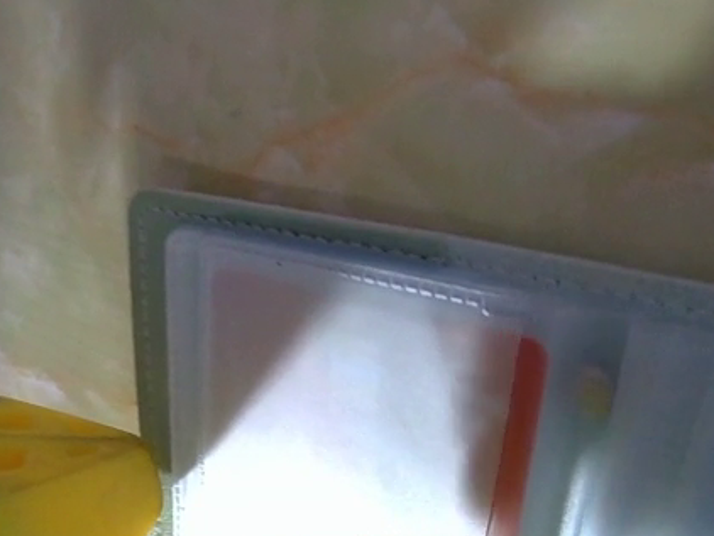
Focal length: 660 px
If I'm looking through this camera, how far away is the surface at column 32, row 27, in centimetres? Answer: 13.1 centimetres or so.
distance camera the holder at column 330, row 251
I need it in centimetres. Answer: Its depth is about 9.9 centimetres.
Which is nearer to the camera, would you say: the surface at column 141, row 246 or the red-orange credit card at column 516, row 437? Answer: I'd say the red-orange credit card at column 516, row 437.
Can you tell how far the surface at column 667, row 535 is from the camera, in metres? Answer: Approximately 0.079 metres.
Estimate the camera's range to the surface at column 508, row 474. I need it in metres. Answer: I'd say 0.089 metres.
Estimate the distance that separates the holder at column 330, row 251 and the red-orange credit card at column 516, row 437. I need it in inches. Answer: Close to 1.5 inches.
